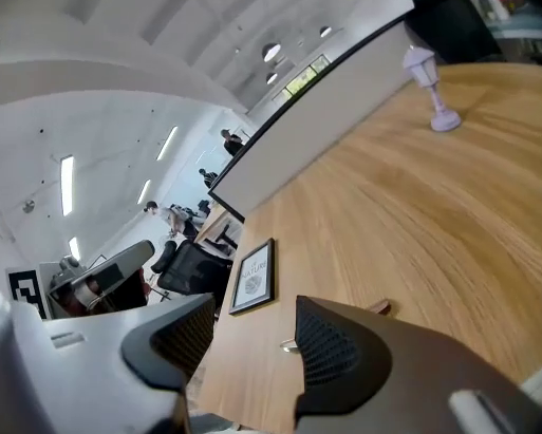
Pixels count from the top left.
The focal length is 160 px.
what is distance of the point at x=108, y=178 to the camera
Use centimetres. It's 313.5 cm away.
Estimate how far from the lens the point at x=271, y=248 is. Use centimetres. 45.9 cm or so.
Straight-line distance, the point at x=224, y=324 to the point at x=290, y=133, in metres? It's about 0.741 m.
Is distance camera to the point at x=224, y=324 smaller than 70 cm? Yes
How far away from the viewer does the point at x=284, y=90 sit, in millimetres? I'd say 5607 mm.
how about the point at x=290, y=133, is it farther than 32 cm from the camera Yes
